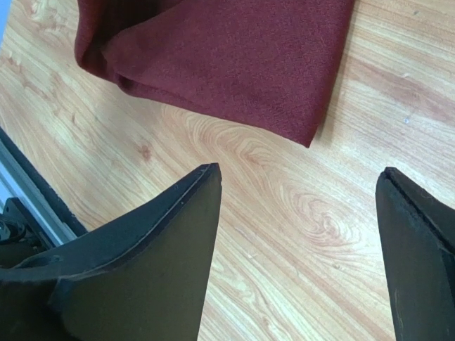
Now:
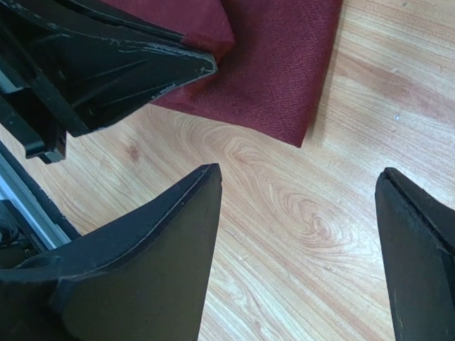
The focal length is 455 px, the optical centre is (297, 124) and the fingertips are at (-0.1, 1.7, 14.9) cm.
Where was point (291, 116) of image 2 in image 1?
[299, 116]
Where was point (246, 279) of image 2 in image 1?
[255, 277]
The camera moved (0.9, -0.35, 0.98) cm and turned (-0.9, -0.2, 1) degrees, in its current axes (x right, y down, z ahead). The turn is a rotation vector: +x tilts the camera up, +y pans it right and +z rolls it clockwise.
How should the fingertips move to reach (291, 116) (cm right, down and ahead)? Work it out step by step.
Match in image 1: (299, 116)
Lens distortion: small
With the camera's turn undone = (299, 116) rotated by (0.9, 0.2, -1) degrees = (300, 109)
Parallax in x = 300 - 291 = 9 px, too small to triangulate
Depth by eye ≈ 29.9 cm
Right of the camera = (x - centre x) × depth / focal length = (291 - 297) × 29.9 / 455 = -0.4 cm
Down from the camera = (y - centre y) × depth / focal length = (116 - 124) × 29.9 / 455 = -0.5 cm
From the fingertips = (right, down, depth) - fingertips = (-0.4, -0.5, 29.9) - (-0.1, 1.7, 14.9) = (-0.3, -2.2, 15.0) cm
Is that point where the fingertips would close? no
